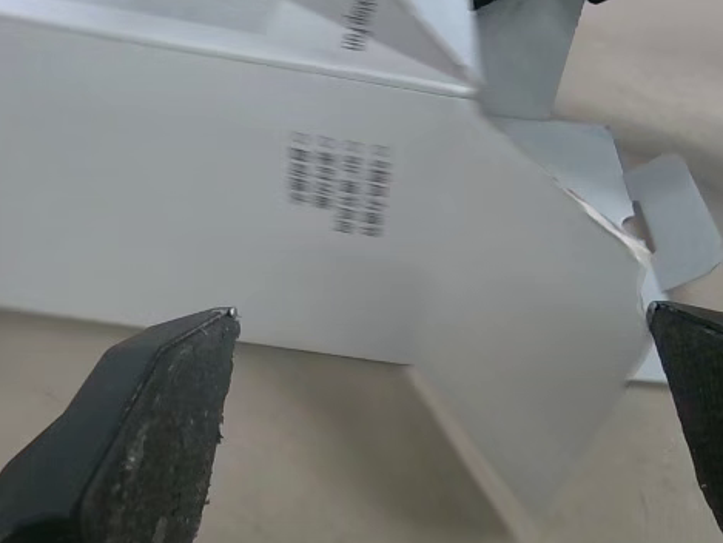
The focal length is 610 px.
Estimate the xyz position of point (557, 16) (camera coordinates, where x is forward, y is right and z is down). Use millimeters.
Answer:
(242, 80, -104)

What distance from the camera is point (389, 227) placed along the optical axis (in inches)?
5.76

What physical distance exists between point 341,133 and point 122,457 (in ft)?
0.29

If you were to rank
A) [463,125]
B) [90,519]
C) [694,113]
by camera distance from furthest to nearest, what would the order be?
[694,113], [463,125], [90,519]

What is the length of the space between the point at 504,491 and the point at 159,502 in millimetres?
111

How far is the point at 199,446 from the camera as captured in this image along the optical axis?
0.09 meters

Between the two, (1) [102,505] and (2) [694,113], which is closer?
(1) [102,505]

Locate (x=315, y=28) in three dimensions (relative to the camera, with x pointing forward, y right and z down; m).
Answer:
(0.134, -0.010, -0.053)

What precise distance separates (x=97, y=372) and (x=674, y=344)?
0.08m

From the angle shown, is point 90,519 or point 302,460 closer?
point 90,519

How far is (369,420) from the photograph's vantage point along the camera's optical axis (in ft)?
0.56

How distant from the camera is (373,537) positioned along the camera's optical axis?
0.15 meters

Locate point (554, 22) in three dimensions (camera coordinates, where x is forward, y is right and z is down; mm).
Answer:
(244, 79, -102)

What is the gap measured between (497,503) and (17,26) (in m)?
0.15

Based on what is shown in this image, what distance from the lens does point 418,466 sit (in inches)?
6.36

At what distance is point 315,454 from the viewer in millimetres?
163

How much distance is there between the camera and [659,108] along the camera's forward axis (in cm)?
32.4

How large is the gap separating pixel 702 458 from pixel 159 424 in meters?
0.07

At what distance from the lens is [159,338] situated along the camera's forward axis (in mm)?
82

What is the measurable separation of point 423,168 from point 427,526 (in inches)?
3.48

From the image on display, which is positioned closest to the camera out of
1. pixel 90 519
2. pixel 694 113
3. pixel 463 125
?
pixel 90 519

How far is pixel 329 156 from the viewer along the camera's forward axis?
0.452 ft
